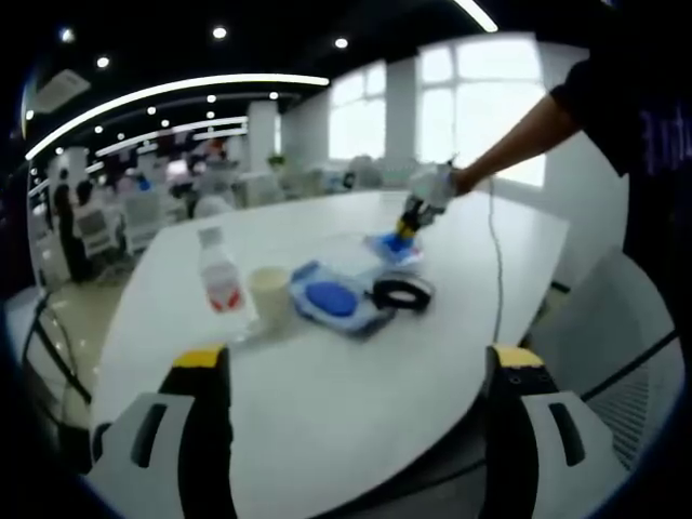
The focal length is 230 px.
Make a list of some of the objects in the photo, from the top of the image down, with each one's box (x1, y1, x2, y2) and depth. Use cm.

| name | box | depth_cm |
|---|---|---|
| gray chair | [348, 155, 383, 190] | 246.0 |
| gray chair | [376, 158, 425, 190] | 171.6 |
| gray chair | [198, 160, 238, 208] | 263.6 |
| gray chair | [302, 168, 323, 198] | 313.2 |
| gray chair | [239, 172, 284, 208] | 284.6 |
| gray chair | [194, 195, 234, 219] | 205.8 |
| clear plastic bottle | [199, 227, 245, 314] | 25.2 |
| blue wet wipes pack | [364, 232, 421, 266] | 48.3 |
| blue wet wipes pack | [290, 262, 395, 334] | 40.5 |
| beige paper cup | [249, 267, 293, 333] | 29.8 |
| black tape roll | [371, 276, 434, 311] | 42.3 |

